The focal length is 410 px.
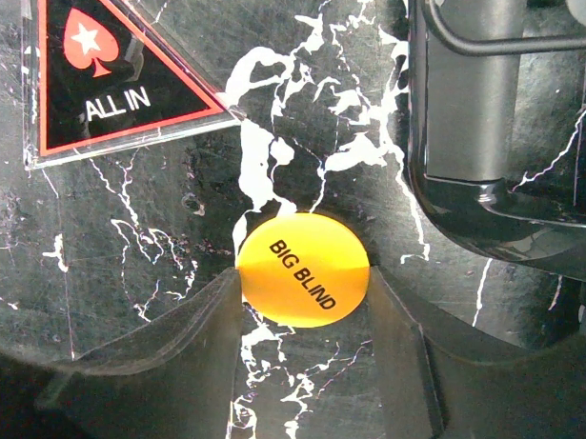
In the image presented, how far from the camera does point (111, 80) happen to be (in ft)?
0.388

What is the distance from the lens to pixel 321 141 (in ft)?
0.423

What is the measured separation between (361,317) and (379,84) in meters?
0.088

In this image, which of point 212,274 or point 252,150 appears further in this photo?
point 212,274

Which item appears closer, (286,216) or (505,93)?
(505,93)

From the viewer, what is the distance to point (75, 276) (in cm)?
15.9

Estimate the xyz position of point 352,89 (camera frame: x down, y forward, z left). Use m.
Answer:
(-0.038, 0.121, -0.018)

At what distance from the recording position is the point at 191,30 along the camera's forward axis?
0.383ft

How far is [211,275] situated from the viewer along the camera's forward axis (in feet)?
0.509

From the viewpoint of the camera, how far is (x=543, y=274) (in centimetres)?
14.6

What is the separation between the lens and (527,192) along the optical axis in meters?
0.132

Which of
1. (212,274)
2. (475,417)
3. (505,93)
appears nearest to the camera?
(475,417)

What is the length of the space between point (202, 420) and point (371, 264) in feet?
0.267

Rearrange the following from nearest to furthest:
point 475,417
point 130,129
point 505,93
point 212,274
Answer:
point 475,417, point 505,93, point 130,129, point 212,274

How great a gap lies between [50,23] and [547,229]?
0.464 ft

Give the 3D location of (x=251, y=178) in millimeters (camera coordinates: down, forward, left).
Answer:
(-13, 136, 14)

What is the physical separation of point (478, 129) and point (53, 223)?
0.142m

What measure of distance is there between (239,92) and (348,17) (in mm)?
37

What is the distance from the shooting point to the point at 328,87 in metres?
0.121

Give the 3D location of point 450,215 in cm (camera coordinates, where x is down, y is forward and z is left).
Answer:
(-0.1, 11.8, -4.6)

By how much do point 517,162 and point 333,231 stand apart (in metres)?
0.063

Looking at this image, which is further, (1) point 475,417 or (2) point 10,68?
(2) point 10,68

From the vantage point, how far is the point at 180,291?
16.0cm
